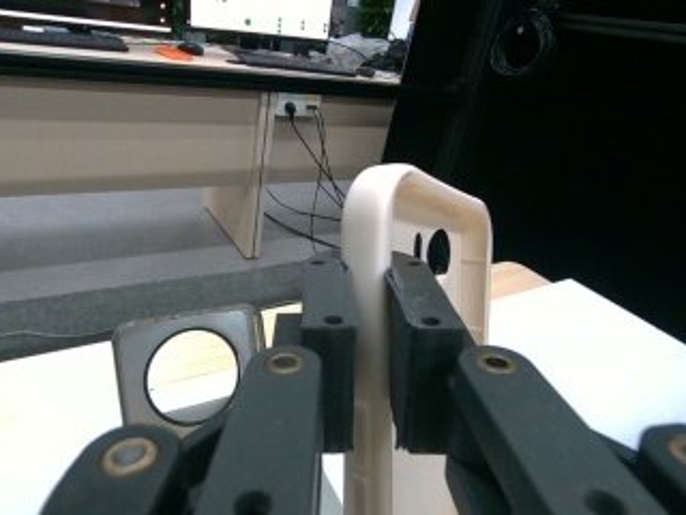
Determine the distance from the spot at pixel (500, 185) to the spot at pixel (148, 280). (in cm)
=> Approx. 123.6 centimeters
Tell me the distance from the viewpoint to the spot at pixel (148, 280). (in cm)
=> Approx. 165.6 centimeters
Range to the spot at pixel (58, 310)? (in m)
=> Approx. 1.432 meters
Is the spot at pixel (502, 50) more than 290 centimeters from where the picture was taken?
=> Nope
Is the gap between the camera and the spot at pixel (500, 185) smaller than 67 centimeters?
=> Nope
